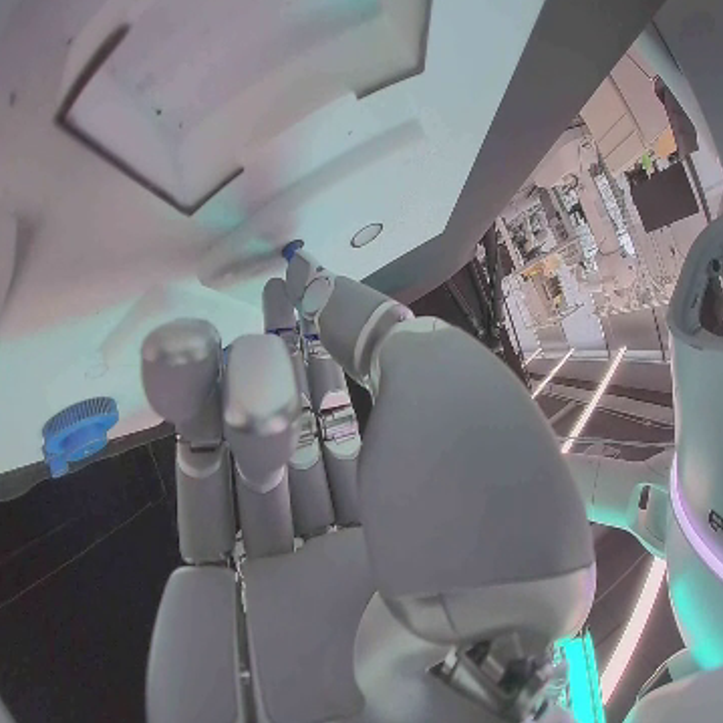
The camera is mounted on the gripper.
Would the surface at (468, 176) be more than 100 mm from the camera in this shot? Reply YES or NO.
YES
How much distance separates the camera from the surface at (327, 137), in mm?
about 81 mm
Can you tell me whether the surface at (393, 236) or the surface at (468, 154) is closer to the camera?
the surface at (468, 154)
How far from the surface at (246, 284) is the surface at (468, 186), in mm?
about 173 mm
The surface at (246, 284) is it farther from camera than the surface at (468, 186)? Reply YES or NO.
NO
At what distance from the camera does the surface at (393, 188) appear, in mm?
about 139 mm
